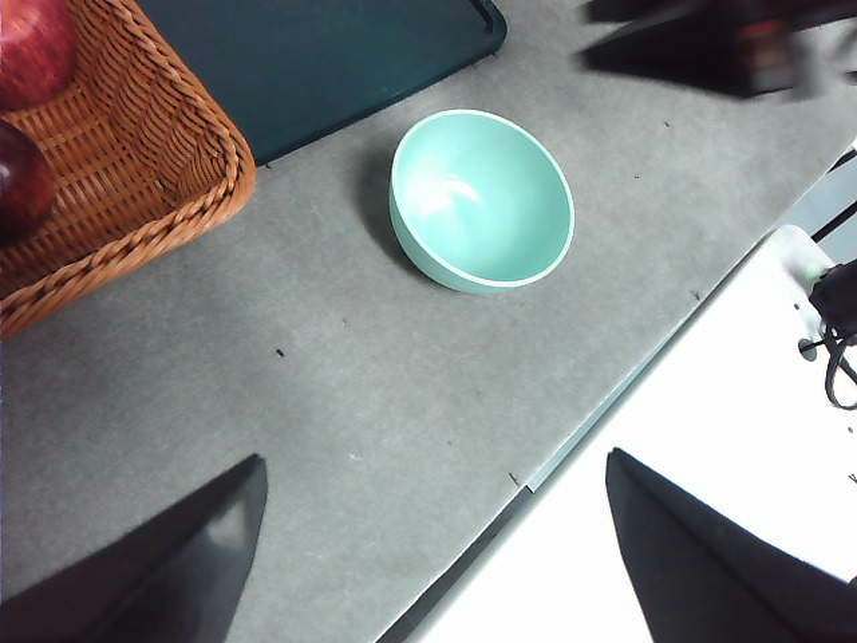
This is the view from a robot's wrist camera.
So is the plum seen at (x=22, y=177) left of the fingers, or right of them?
left
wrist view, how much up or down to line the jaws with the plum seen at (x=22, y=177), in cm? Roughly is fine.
4 up
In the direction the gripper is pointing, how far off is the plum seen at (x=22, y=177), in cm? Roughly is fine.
17
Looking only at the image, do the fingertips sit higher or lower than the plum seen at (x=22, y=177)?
lower
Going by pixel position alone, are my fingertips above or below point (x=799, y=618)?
above
